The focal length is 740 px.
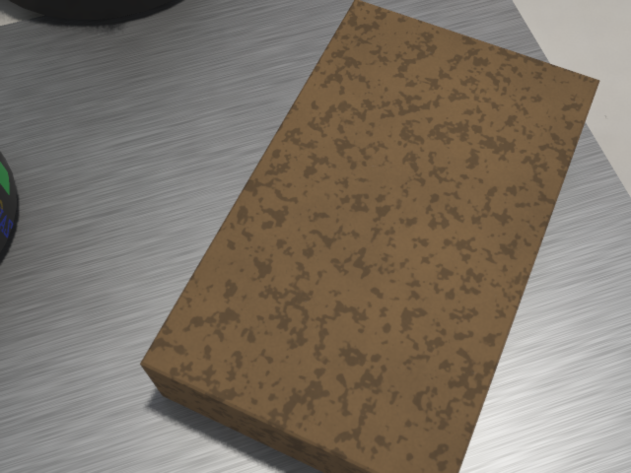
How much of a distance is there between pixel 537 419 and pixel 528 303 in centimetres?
4.2

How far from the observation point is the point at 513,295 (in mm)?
226

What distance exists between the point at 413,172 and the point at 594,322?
85mm

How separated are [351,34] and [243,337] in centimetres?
12.3

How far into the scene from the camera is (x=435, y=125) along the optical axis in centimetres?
25.5

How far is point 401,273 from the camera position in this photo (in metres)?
0.229

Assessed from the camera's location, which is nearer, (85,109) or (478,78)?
(478,78)

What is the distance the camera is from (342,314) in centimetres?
22.3

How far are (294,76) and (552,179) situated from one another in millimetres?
121

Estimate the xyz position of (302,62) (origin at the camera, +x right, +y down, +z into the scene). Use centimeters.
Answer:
(-0.6, -7.4, 31.6)

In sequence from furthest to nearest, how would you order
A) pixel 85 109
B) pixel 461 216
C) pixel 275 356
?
pixel 85 109
pixel 461 216
pixel 275 356

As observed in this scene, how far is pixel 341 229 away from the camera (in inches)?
9.32

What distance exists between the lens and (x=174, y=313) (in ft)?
0.734

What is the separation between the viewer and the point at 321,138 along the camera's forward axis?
25.3cm

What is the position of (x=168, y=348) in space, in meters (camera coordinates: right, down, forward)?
(-0.044, 0.033, 0.219)

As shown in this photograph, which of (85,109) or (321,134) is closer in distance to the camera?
(321,134)

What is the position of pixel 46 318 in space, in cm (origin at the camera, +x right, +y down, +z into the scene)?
(-9.6, 2.9, 26.2)

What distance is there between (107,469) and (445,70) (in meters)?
0.179

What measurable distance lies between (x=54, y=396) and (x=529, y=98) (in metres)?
0.194

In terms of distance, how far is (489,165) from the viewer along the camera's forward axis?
0.812 ft

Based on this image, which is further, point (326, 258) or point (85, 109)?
point (85, 109)

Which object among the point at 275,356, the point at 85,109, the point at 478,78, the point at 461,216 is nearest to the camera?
the point at 275,356

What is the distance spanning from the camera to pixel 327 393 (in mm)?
212
